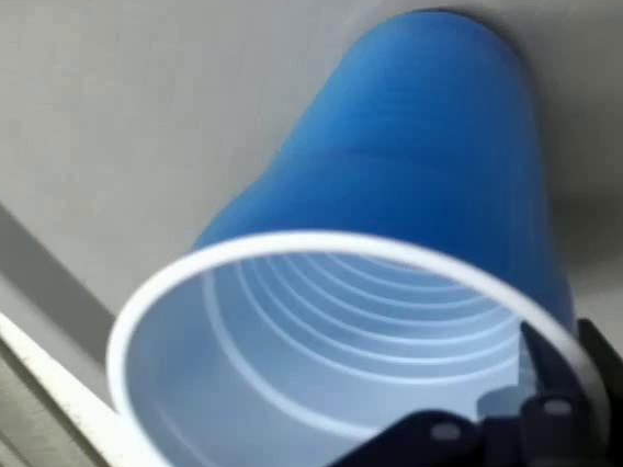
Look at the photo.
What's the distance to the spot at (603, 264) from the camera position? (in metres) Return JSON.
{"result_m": 0.271}
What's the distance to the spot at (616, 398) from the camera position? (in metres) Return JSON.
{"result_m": 0.126}
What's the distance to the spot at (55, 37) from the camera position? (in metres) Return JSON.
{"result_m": 0.236}
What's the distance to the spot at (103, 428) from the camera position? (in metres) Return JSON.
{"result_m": 0.348}
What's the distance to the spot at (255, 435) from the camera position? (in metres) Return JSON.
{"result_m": 0.184}
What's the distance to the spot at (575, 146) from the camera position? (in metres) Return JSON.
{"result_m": 0.243}
